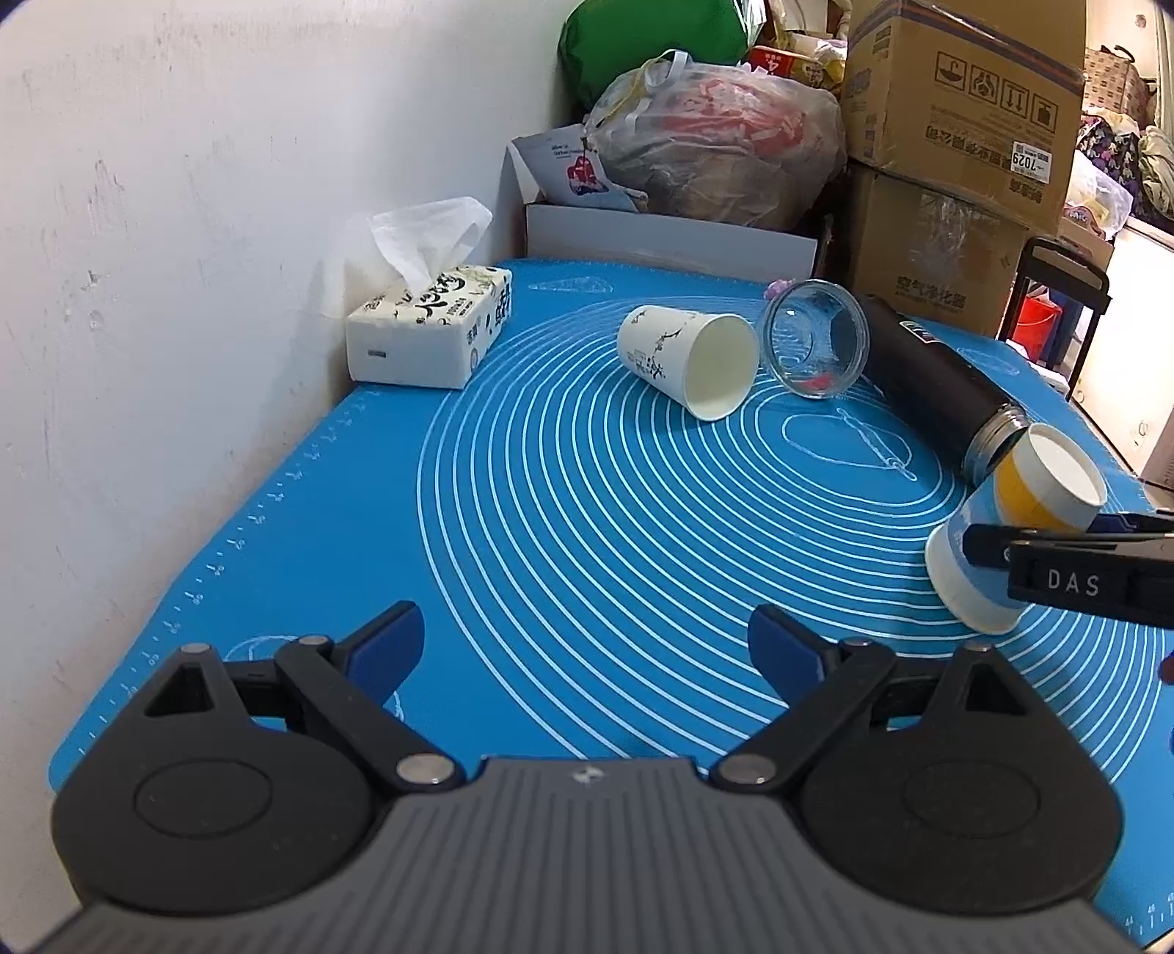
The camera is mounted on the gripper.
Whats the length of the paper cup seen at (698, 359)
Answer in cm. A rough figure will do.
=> about 9 cm
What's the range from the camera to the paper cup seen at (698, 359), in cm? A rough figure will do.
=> about 32 cm
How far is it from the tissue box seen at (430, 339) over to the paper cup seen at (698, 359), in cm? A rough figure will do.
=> about 17 cm
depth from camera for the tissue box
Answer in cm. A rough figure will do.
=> about 34 cm
